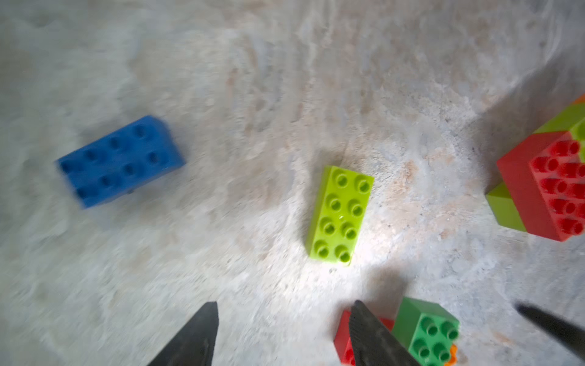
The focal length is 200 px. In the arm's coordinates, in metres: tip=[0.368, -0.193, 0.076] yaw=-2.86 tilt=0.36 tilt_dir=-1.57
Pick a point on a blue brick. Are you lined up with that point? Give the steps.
Blue brick: at (120, 162)
Where the gripper would land: (276, 251)
Error right in the picture: about -0.091 m
Error up in the picture: about 0.064 m
Picture right, in the arm's axes = (cos(yaw), sin(yaw)) = (cos(-2.86), sin(-2.86)) = (-0.961, -0.278)
Picture up, in the arm's axes = (-sin(yaw), cos(yaw)) = (0.278, -0.961)
Move = error right * picture right + error up * picture up = -0.091 * (-0.961, -0.278) + 0.064 * (0.278, -0.961) = (0.105, -0.036) m
Goal = tip + move = (0.368, -0.193) + (0.105, -0.036) = (0.473, -0.229) m
Distance to move = sqrt(0.105^2 + (-0.036)^2) = 0.111 m
Lined up (within 0.02 m)? 0.111 >= 0.02, so no
